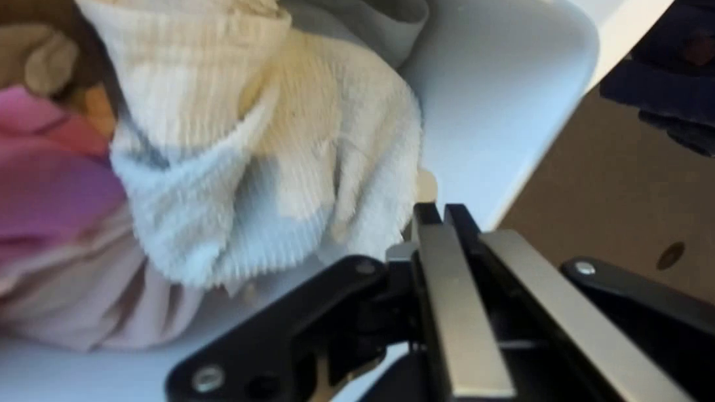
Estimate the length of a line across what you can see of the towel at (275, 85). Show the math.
Physical span ~ 13.8 cm
Edges: (118, 120), (385, 61)
Span in the image = sqrt((385 - 118)**2 + (120 - 61)**2) = 273 px
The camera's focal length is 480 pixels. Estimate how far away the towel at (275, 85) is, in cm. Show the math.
Distance from the camera = focal length * physical span / span in the image = 480 * 13.8 / 273 = 24.3 cm
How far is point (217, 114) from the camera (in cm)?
20.8
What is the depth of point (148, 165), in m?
0.213
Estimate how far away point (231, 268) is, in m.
0.241
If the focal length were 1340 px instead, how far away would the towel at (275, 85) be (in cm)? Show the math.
Distance from the camera = focal length * physical span / span in the image = 1340 * 13.8 / 273 = 67.7 cm
